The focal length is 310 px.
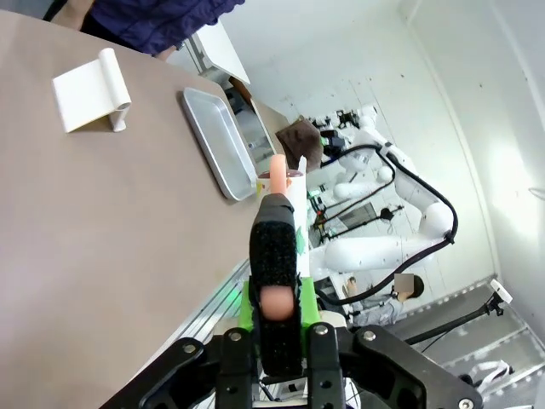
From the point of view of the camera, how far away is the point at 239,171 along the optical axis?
100.7 cm

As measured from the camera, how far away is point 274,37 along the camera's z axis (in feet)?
11.09

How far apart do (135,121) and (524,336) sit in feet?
12.55

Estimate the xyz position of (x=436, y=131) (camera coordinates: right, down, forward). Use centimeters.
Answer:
(197.6, -111.5, 339.6)

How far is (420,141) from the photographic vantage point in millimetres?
3499

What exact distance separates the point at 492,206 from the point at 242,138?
3327 mm

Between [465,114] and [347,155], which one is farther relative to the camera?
[465,114]

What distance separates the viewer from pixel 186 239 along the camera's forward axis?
594mm

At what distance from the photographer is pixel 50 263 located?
29.6 centimetres

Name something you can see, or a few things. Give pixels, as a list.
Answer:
- tray (217,141)
- bottle (295,194)

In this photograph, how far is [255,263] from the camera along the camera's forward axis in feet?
0.38

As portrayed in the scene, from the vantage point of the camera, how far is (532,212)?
2186 millimetres

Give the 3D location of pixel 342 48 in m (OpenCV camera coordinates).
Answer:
(0.835, -2.230, 3.514)

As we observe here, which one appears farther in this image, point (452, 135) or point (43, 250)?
point (452, 135)

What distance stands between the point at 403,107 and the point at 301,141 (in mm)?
3235

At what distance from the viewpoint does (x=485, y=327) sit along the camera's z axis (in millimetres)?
2877

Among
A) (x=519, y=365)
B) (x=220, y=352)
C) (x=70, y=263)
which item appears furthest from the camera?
(x=519, y=365)

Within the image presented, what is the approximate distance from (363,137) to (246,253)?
2.018 feet
